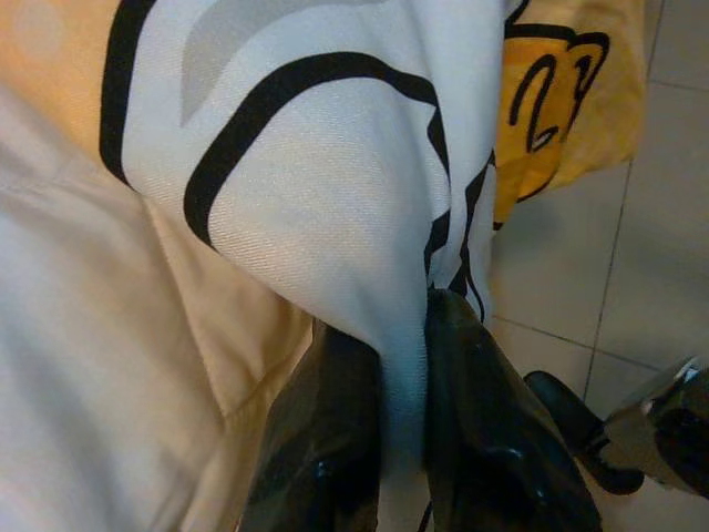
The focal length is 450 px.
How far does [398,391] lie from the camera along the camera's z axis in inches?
2.75

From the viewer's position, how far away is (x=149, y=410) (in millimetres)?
140

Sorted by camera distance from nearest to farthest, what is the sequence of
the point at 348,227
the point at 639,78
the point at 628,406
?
the point at 348,227, the point at 639,78, the point at 628,406

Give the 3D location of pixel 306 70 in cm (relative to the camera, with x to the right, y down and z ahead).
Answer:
(-0.8, -2.9, 6.6)

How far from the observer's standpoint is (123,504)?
0.14 meters

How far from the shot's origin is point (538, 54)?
0.777 feet

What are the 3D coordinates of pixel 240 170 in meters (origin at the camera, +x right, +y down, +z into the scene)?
(-0.017, -0.014, 0.066)

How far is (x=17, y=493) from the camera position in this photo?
0.12 m

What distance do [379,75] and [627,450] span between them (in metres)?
0.55

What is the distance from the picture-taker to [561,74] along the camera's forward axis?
25.5cm

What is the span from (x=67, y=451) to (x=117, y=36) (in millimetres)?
115

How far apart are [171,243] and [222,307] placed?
0.084 feet

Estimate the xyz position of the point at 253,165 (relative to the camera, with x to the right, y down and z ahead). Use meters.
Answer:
(-0.015, -0.015, 0.065)

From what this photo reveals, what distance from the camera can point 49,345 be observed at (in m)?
0.13

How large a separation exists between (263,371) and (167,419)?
33mm

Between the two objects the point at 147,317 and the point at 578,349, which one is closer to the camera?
the point at 147,317

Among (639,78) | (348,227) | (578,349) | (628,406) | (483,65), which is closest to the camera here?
(348,227)

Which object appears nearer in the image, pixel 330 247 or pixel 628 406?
pixel 330 247

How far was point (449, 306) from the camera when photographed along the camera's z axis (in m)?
0.08

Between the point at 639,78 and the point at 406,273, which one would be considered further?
the point at 639,78

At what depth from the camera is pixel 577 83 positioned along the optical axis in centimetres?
27.7

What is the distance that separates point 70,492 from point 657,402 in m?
0.48

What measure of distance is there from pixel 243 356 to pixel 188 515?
57 millimetres
